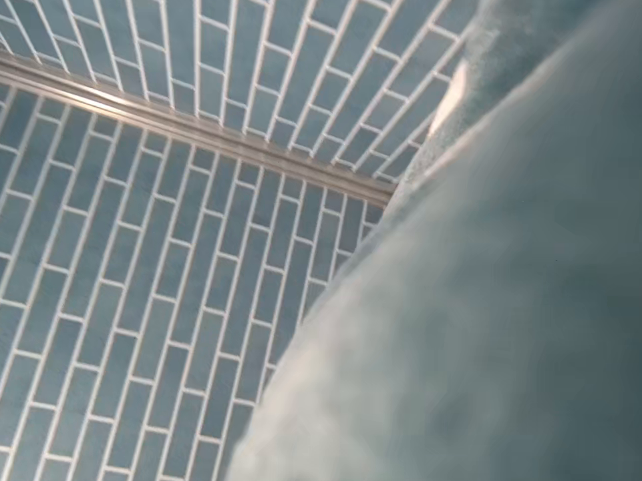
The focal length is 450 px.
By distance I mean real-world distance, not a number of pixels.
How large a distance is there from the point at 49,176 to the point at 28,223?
77 mm

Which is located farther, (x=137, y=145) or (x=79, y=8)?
(x=137, y=145)

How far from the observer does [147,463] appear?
674 millimetres

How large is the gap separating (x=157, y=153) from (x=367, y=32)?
16.76 inches

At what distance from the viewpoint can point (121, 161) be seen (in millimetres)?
764

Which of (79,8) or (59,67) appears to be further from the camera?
(59,67)

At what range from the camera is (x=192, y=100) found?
0.742m

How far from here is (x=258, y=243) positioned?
31.41 inches

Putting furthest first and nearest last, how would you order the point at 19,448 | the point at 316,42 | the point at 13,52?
the point at 13,52 > the point at 19,448 > the point at 316,42

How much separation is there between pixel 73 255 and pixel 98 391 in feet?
0.663

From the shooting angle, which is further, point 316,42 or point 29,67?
point 29,67

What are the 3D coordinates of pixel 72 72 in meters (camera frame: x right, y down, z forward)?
(-0.394, -0.247, 0.736)

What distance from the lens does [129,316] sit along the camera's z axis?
0.714 metres

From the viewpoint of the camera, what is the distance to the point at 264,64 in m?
0.619

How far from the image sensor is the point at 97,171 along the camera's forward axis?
749mm

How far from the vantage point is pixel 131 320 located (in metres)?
0.713

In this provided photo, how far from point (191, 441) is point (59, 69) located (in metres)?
0.589

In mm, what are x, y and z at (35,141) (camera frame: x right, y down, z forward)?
(-455, -145, 733)

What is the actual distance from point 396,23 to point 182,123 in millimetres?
423

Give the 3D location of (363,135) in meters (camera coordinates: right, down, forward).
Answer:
(0.069, -0.155, 0.737)

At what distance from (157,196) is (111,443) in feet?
1.222

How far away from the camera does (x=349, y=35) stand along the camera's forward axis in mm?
540

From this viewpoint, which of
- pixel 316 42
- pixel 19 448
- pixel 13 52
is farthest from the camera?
pixel 13 52
